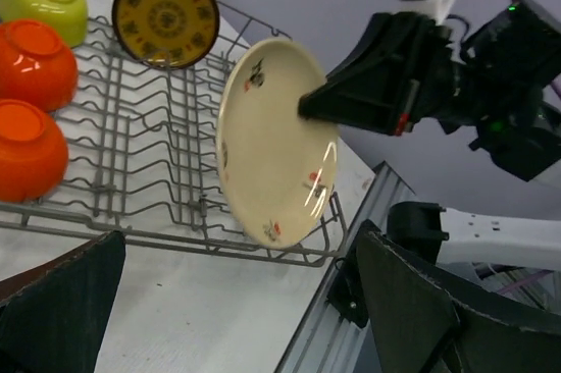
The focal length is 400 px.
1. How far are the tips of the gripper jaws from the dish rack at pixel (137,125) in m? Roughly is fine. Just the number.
0.43
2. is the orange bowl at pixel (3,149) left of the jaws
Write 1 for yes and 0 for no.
1
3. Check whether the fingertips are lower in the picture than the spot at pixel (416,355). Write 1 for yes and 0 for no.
0
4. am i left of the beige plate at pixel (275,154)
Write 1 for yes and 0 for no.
1
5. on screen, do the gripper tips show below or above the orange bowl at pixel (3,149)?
below
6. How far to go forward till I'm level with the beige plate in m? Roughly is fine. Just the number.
0.15
